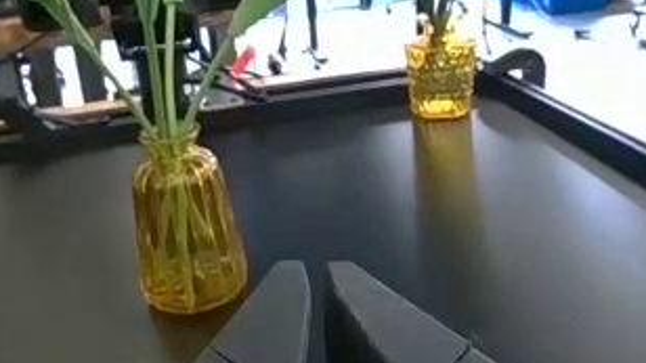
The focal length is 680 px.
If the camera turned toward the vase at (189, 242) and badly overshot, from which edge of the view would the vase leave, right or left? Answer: right
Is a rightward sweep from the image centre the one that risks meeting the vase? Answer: no
